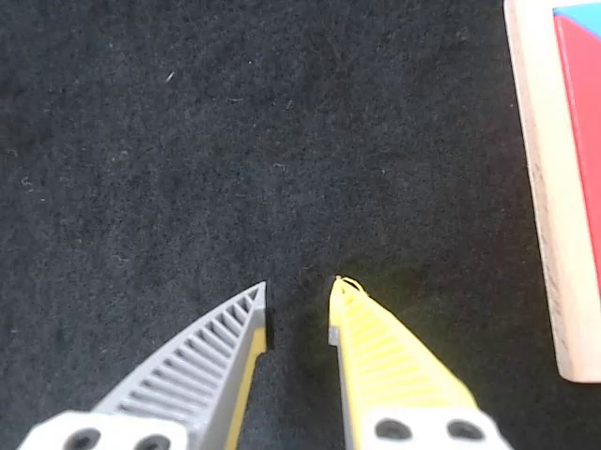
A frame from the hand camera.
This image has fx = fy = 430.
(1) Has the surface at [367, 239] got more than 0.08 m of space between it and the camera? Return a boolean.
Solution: True
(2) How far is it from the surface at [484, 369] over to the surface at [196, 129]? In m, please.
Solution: 0.118 m or so.
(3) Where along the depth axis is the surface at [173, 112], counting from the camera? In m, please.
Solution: Its depth is about 0.147 m.
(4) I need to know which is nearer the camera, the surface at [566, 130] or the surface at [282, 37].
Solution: The nearer one is the surface at [566, 130].
